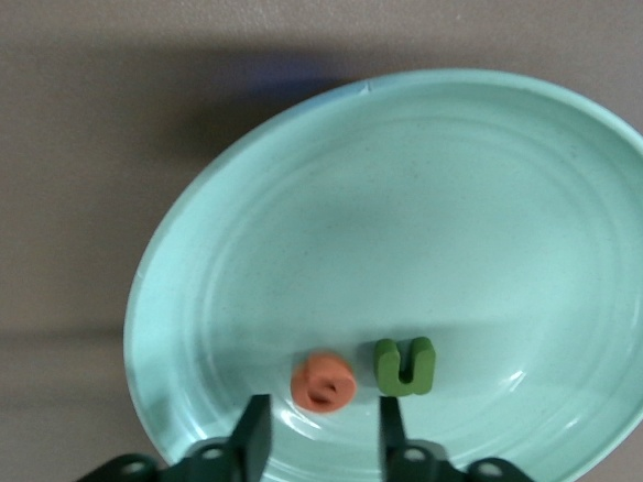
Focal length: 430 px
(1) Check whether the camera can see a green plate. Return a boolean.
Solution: true
